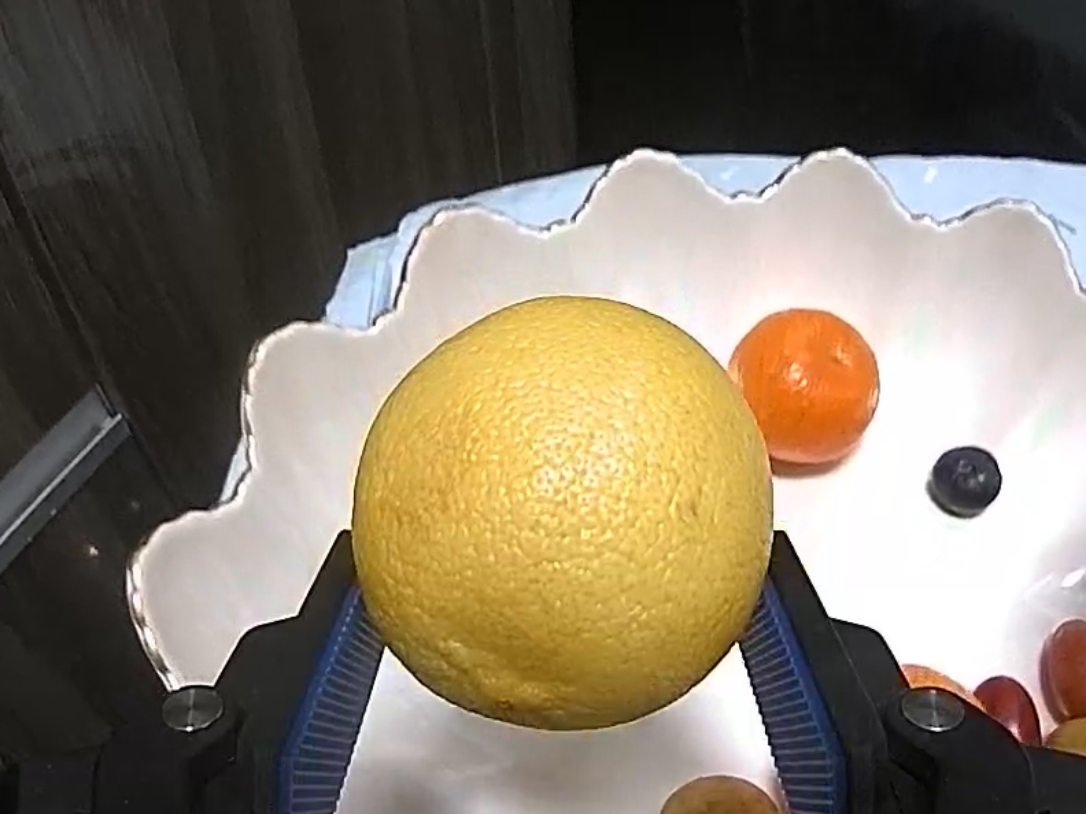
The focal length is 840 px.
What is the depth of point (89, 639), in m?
0.377
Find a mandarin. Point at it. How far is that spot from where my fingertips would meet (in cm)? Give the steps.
Where the fingertips would meet: pixel (558, 555), depth ≈ 13.1 cm
Mandarin: pixel (806, 387), depth ≈ 22.0 cm
Forward = object depth − fingertip depth = 22.0 − 13.1 = 8.9 cm
Right of the fingertips ≈ 6.7 cm
Down from the fingertips ≈ -2.1 cm
Total distance = √(forward² + right² + down²) = √(8.9² + 6.7² + (-2.1)²) = 11.3 cm
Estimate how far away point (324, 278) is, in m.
0.489
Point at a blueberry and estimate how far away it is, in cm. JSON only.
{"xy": [964, 480], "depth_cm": 22.0}
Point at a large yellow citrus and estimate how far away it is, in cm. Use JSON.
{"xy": [560, 510], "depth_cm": 8.8}
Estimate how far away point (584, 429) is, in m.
0.092
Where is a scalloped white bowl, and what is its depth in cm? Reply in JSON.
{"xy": [1051, 281], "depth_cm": 22.4}
